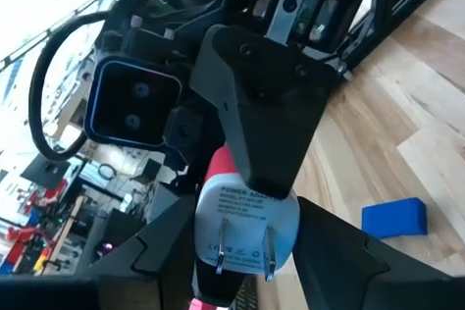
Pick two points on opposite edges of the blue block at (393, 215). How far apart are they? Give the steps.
Physical span ~ 3.4 cm
Edge pixels: (392, 201), (395, 236)
Span in pixels = sqrt((395 - 392)**2 + (236 - 201)**2) = 35 px
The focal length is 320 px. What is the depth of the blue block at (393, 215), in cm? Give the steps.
Distance = focal length * physical span / span in pixels = 320 * 3.4 / 35 = 31.1 cm
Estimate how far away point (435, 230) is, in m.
0.298
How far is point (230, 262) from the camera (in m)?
0.092
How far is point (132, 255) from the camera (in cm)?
6.5
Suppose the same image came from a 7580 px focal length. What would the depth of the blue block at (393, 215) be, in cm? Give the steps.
Distance = focal length * physical span / span in pixels = 7580 * 3.4 / 35 = 736.3 cm
